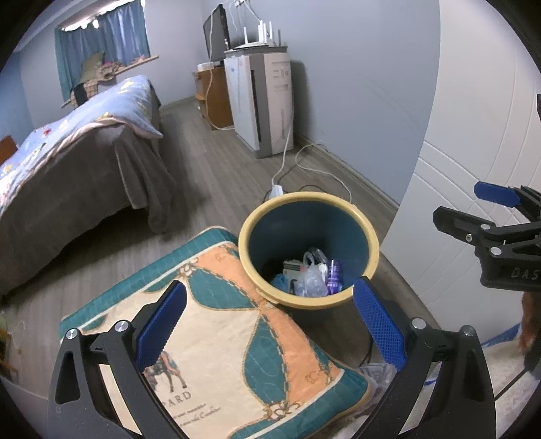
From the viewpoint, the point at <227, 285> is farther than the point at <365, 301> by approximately 0.250 m.
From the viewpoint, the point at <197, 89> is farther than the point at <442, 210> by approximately 1.382 m.
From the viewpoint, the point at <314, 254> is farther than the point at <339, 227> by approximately 0.079 m.
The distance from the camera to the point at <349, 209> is 0.414 m.
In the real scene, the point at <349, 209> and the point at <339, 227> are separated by 0.058 m, point to point.
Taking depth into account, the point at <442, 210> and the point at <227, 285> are 0.326 m apart.
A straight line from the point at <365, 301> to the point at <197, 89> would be 1.978 m long.
